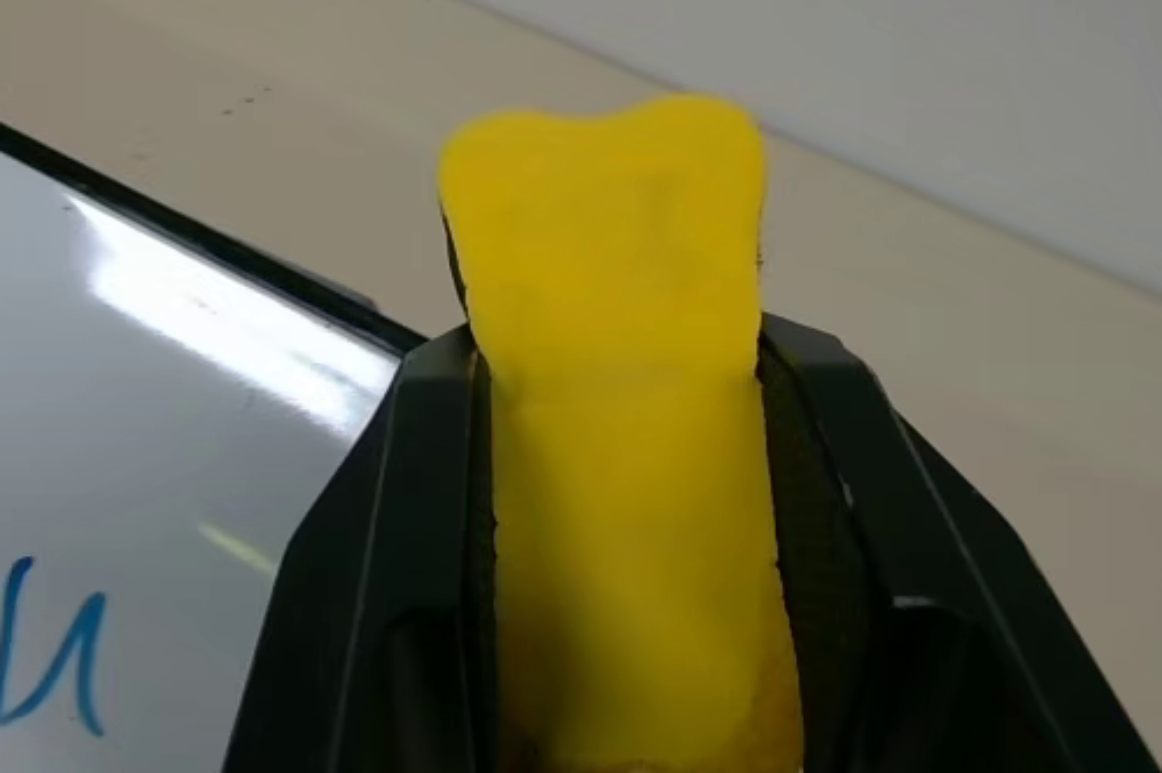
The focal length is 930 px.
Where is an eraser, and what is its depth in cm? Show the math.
Position in the image: (627, 436)
Opposite edges: (596, 118), (642, 771)
Span in pixels = sqrt((642 - 596)^2 + (771 - 118)^2) = 655 px
Physical span ≈ 6.4 cm
Distance from the camera = focal length * physical span / span in pixels = 930 * 6.4 / 655 = 9.1 cm
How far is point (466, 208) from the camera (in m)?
0.096
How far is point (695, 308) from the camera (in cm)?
9.0
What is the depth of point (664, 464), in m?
0.084
